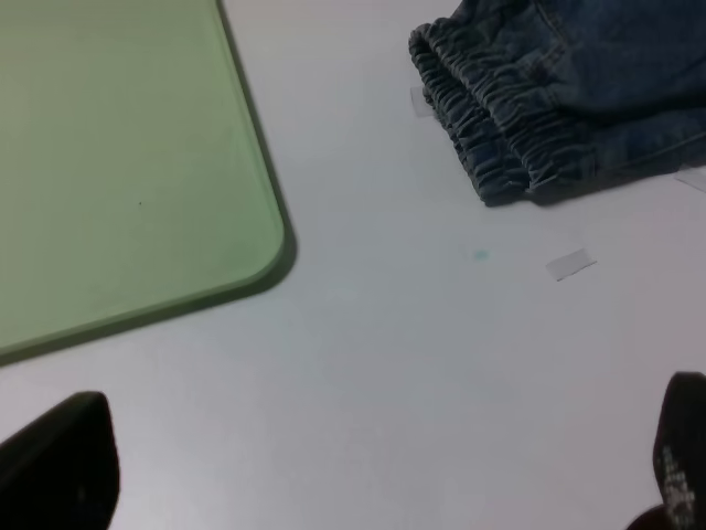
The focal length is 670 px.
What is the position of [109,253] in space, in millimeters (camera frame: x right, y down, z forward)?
(-152, -6, 416)

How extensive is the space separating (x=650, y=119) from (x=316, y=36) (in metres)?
0.24

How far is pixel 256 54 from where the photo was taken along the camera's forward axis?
1.650 feet

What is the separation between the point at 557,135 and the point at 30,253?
33.2cm

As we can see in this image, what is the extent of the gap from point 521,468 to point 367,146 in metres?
0.23

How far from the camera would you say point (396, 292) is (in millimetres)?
396

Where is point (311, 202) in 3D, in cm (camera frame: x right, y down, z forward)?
(-2.9, -3.9, 43.2)

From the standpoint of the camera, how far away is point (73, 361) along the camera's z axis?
382 millimetres

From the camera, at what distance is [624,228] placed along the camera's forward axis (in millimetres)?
412

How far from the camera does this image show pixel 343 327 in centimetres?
38.6

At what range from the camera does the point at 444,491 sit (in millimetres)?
336

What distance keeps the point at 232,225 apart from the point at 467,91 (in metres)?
0.17

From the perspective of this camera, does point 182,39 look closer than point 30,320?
No

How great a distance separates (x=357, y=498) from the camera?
1.104 ft

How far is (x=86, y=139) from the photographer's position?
1.523 feet

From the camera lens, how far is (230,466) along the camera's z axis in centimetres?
34.7

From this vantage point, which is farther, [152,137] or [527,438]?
[152,137]

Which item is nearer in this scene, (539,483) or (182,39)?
(539,483)

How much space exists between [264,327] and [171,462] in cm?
8.7

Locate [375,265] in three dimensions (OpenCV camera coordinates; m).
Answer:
(0.012, 0.002, 0.406)

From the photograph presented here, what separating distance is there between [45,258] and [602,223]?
34.3 centimetres
